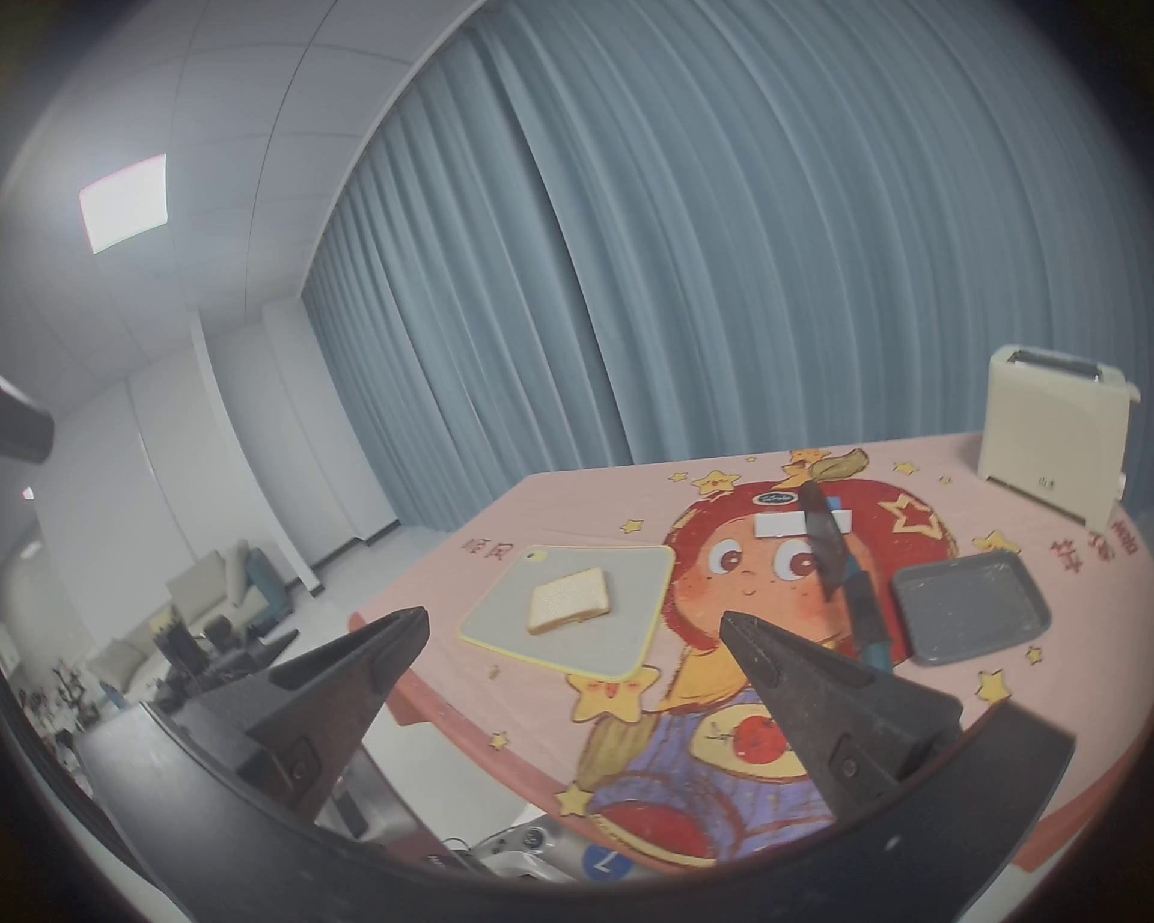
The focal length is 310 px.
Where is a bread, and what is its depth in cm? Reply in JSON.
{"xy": [569, 598], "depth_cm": 35.5}
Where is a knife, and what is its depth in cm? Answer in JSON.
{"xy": [841, 566], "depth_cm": 21.1}
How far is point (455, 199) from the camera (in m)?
1.109
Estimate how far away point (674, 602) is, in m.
0.317
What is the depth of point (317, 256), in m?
2.023
